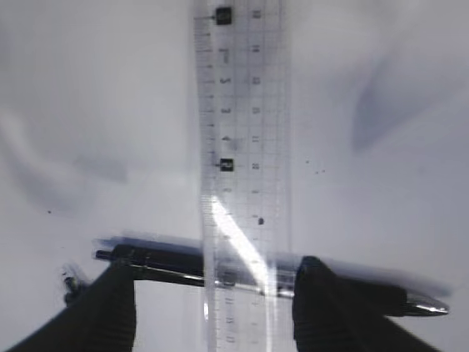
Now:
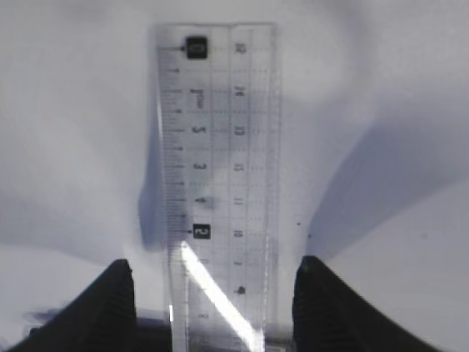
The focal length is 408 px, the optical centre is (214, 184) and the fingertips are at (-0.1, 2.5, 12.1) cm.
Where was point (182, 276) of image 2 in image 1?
[211, 203]
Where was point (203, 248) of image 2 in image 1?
[228, 179]
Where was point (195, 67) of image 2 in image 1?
[222, 31]
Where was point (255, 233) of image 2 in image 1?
[269, 166]
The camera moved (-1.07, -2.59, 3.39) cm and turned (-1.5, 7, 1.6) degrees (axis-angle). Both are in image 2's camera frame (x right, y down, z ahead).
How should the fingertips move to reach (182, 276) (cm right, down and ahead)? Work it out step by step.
Same point in image 1: (211, 203)
Lens distortion: small
Corrected for the turn = (211, 203) rotated by (1.5, -7, -1.6) degrees = (161, 193)
Parallax in y = 193 - 276 = -83 px
Pixels from centre = 193 - 184 = 9 px
Depth = (focal length · move down - pixels from centre · move ahead) / parallax = (408 · (-2.59) - 9 · 3.39) / (-83) = (-1056.72 - 30.51) / (-83) = -1087.23 / (-83) = 13.1 cm
Right of the camera = (x - centre x) · depth / focal length = (182 - 214) · 13.1 / 408 = -1.0 cm
Down from the camera = (y - centre y) · depth / focal length = (276 - 184) · 13.1 / 408 = 3.0 cm
Offset = (right, down, depth) - fingertips = (-1.0, 3.0, 13.1) - (-0.1, 2.5, 12.1) = (-0.9, 0.5, 1.0) cm
Would closing now pinch that exact spot? maybe
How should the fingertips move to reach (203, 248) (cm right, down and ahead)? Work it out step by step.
Same point in image 1: (228, 179)
Lens distortion: small
Corrected for the turn = (228, 179) rotated by (1.5, -7, -1.6) degrees = (178, 169)
Parallax in y = 169 - 248 = -79 px
Pixels from centre = 169 - 184 = -15 px
Depth = (focal length · move down - pixels from centre · move ahead) / parallax = (408 · (-2.59) - (-15) · 3.39) / (-79) = (-1056.72 - (-50.85)) / (-79) = -1005.87 / (-79) = 12.7 cm
Right of the camera = (x - centre x) · depth / focal length = (203 - 214) · 12.7 / 408 = -0.3 cm
Down from the camera = (y - centre y) · depth / focal length = (248 - 184) · 12.7 / 408 = 2.0 cm
Offset = (right, down, depth) - fingertips = (-0.3, 2.0, 12.7) - (-0.1, 2.5, 12.1) = (-0.2, -0.5, 0.6) cm
Would closing now pinch that exact spot? maybe
